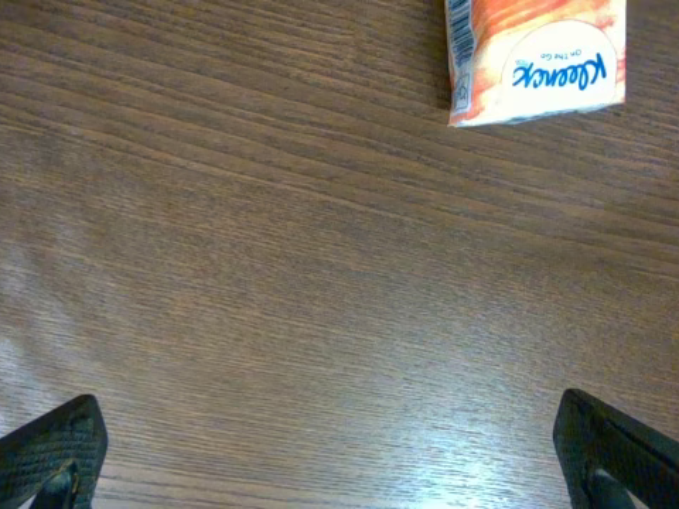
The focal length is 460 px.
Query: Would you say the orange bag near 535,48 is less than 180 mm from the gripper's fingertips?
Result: yes
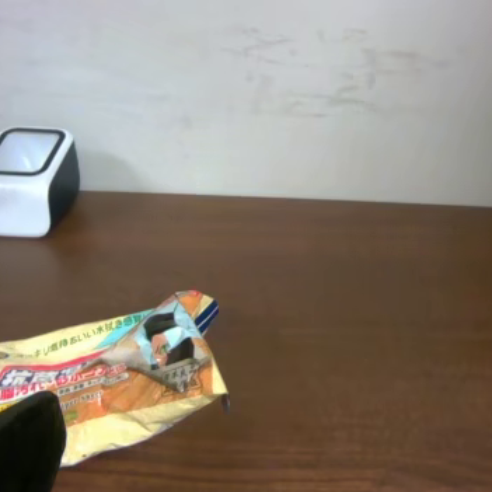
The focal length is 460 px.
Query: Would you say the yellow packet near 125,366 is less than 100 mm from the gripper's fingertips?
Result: no
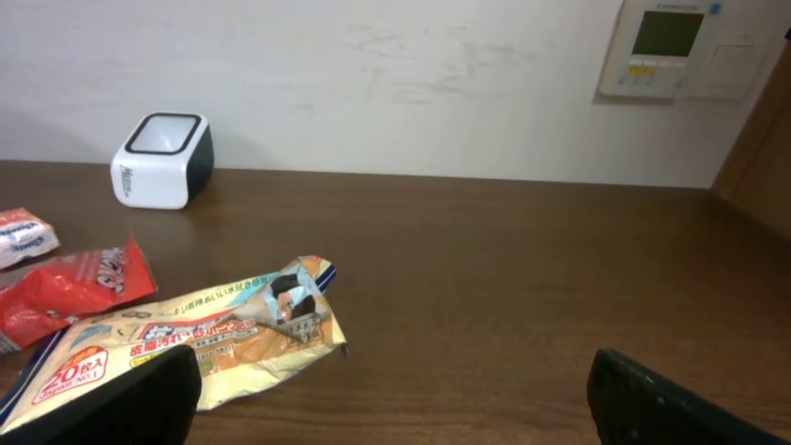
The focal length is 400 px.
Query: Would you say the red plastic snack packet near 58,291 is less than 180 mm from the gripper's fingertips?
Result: no
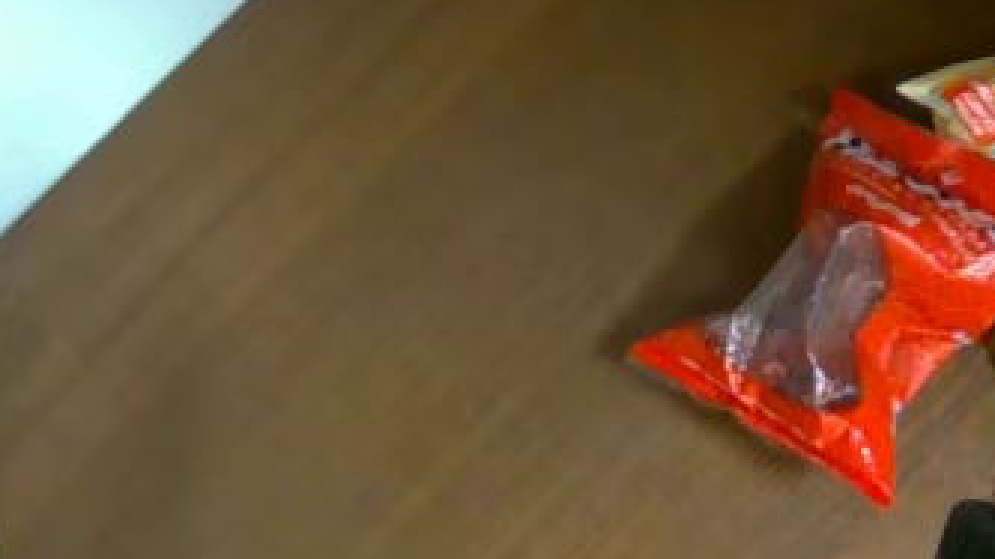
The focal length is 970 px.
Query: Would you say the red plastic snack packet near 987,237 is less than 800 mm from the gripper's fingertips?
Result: yes
